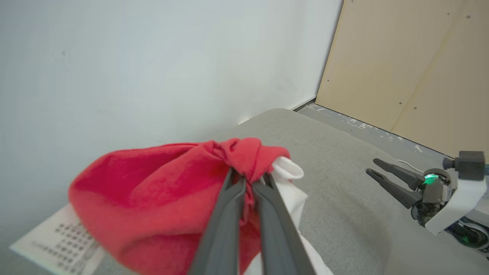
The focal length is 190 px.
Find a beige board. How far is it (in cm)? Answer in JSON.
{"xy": [391, 31], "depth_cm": 93.7}
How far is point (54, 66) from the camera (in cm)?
38.5
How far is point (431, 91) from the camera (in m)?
0.949
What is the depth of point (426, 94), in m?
0.968
